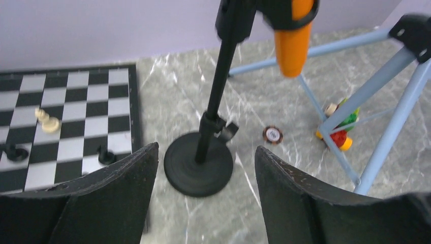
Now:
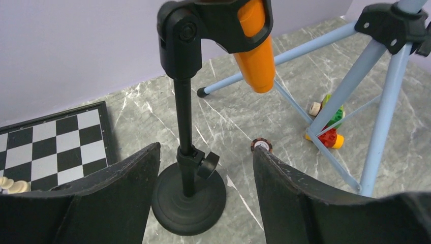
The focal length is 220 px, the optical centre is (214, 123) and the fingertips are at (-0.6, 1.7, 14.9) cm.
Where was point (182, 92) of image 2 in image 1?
[226, 56]
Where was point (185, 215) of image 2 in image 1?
[193, 178]
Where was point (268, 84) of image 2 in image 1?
[298, 69]
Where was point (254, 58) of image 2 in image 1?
[292, 41]
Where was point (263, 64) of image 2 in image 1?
[298, 49]
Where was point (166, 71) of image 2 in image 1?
[219, 31]
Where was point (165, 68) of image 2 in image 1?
[219, 29]
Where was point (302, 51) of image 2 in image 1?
[332, 48]
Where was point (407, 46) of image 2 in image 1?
out of view
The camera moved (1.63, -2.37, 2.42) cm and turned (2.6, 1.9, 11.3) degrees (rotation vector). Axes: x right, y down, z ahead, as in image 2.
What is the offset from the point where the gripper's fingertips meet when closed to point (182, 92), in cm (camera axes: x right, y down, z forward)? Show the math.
Same point in image 1: (226, 56)
Lens distortion: small
Corrected for the turn = (226, 56) rotated by (-2.6, -1.9, -11.3) degrees = (206, 66)
Disparity in y = 66 - 92 = -26 px
Pixels from centre = 66 - 123 = -57 px
Depth = (focal length * move down - pixels from centre * move ahead) / disparity = (220 * (-2.37) - (-57) * 2.42) / (-26) = (-521.4 - (-137.94)) / (-26) = -383.46 / (-26) = 14.7 cm
Right of the camera = (x - centre x) * depth / focal length = (182 - 214) * 14.7 / 220 = -2.1 cm
Down from the camera = (y - centre y) * depth / focal length = (92 - 123) * 14.7 / 220 = -2.1 cm
Offset = (right, down, depth) - fingertips = (-2.1, -2.1, 14.7) - (-0.6, 1.7, 14.9) = (-1.5, -3.8, -0.2) cm
Between the fingers? no
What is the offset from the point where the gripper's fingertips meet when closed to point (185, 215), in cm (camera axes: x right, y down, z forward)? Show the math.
Same point in image 1: (193, 178)
Lens distortion: small
Corrected for the turn = (193, 178) rotated by (-2.6, -1.9, -11.3) degrees = (198, 193)
Disparity in y = 193 - 215 = -22 px
Pixels from centre = 193 - 123 = 70 px
Depth = (focal length * move down - pixels from centre * move ahead) / disparity = (220 * (-2.37) - 70 * 2.42) / (-22) = (-521.4 - 169.4) / (-22) = -690.8 / (-22) = 31.4 cm
Right of the camera ~ -4.2 cm
Down from the camera ~ 13.3 cm
Offset = (right, down, depth) - fingertips = (-4.2, 13.3, 31.4) - (-0.6, 1.7, 14.9) = (-3.6, 11.6, 16.5) cm
Between the fingers? no
